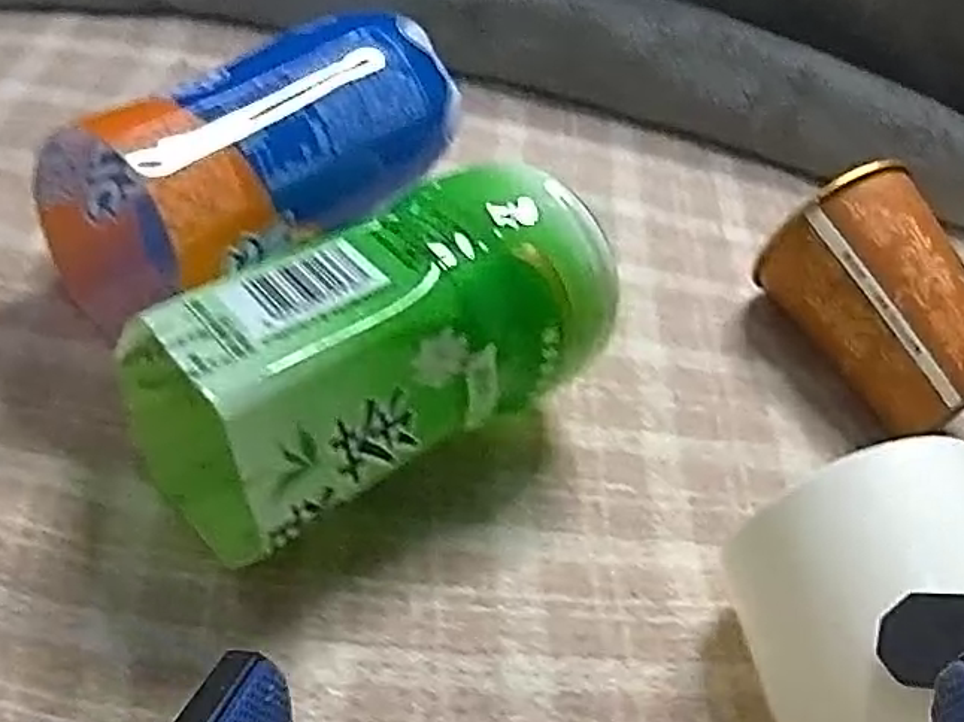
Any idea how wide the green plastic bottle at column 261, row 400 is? 5.2 centimeters.
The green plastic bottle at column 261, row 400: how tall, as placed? 6.0 centimeters.
